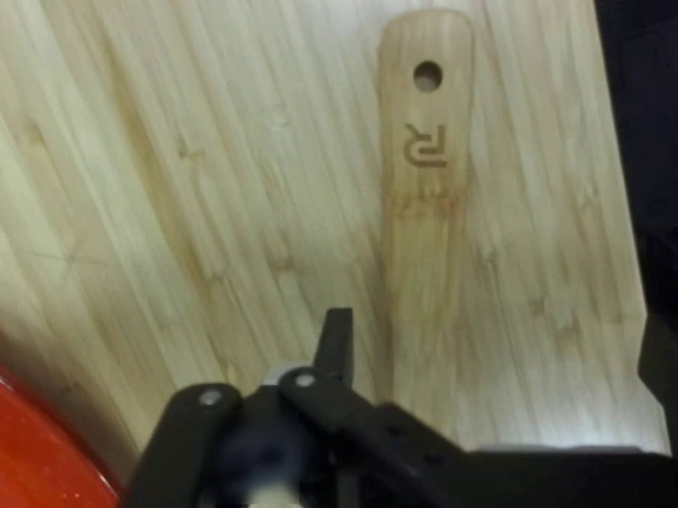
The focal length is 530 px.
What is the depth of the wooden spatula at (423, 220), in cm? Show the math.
True size ≈ 2.4 cm
Edges: (381, 220), (465, 220)
Size in the image = 465 − 381 = 84 px
Distance from the camera = focal length × true size / size in the image = 530 × 2.4 / 84 = 15.1 cm
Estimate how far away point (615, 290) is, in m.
0.165
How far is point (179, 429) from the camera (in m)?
0.097
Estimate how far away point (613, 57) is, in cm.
96.4
